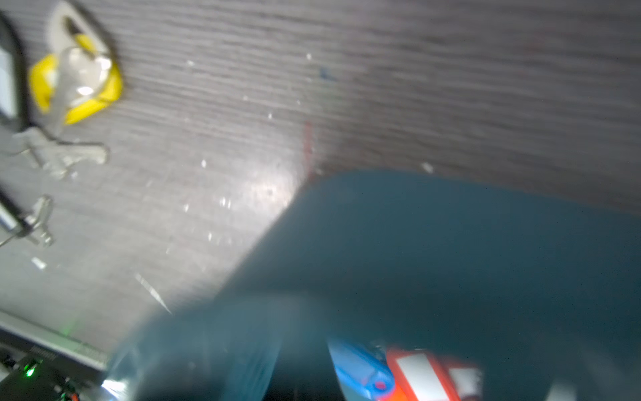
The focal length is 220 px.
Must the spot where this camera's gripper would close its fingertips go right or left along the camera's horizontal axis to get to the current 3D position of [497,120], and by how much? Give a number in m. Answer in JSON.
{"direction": "right", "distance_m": 0.052}

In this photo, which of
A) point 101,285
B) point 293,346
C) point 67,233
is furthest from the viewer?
point 101,285

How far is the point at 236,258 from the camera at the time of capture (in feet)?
0.384

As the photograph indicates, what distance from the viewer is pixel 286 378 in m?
0.063

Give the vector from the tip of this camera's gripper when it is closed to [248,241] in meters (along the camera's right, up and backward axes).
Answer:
(-0.031, 0.033, -0.014)

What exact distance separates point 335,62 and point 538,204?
74mm

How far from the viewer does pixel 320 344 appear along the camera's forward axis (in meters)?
0.076

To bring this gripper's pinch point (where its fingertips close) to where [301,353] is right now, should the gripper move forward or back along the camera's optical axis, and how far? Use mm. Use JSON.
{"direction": "back", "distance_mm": 23}

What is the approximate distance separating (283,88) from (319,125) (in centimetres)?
1.6

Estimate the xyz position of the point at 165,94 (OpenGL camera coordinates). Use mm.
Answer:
(-56, 38, -86)

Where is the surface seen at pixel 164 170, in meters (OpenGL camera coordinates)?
(-0.067, 0.013, -0.104)

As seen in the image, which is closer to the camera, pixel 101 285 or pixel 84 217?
pixel 84 217

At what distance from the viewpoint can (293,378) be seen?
0.205 ft

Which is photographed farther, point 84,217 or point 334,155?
point 84,217

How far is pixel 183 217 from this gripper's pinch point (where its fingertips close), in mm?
80

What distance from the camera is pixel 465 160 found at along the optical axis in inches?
2.74

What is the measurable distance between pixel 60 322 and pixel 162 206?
24.6 centimetres

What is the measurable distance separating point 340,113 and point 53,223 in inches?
7.90

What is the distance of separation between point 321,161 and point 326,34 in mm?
36

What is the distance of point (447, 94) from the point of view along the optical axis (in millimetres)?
64

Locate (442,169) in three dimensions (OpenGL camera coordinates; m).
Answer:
(0.043, 0.010, -0.073)

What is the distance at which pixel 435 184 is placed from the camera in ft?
0.242

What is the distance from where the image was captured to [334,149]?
79 mm

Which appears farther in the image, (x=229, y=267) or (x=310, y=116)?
(x=229, y=267)

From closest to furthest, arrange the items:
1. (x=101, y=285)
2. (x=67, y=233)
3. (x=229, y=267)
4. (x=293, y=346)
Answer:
(x=293, y=346)
(x=229, y=267)
(x=67, y=233)
(x=101, y=285)

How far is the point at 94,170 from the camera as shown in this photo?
0.116 meters

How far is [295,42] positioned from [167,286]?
6.06 inches
